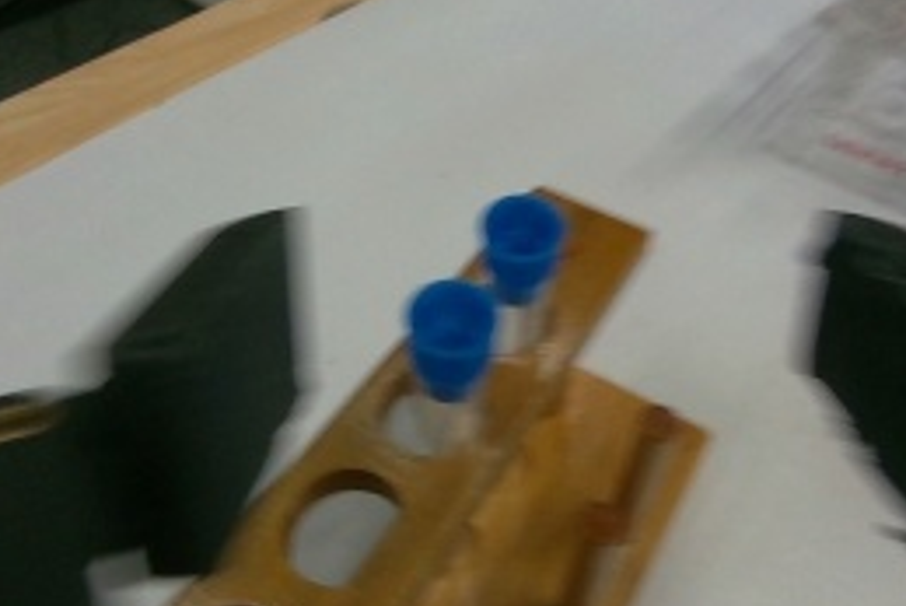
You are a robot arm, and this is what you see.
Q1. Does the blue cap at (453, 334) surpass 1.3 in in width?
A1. Nope.

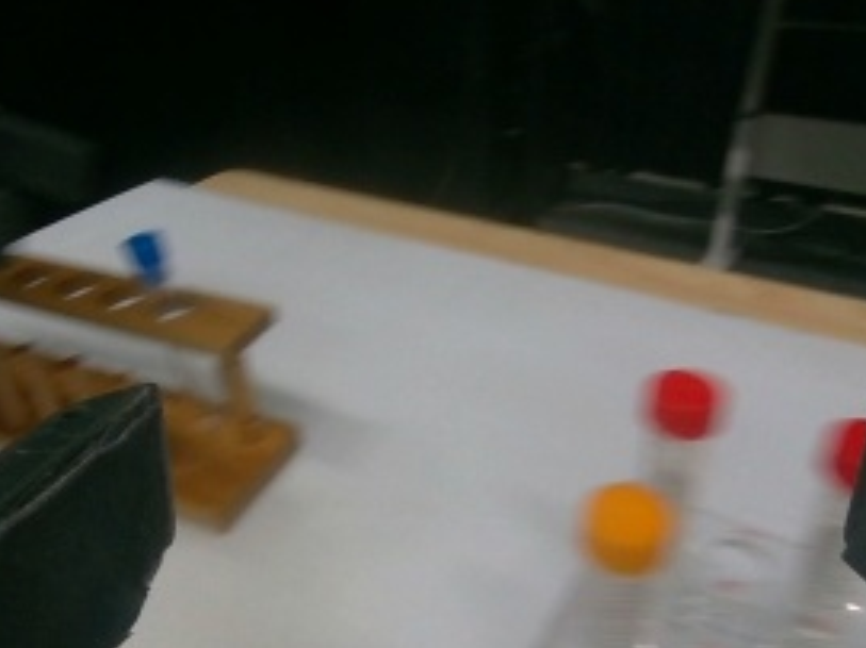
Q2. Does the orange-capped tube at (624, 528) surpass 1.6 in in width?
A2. Nope.

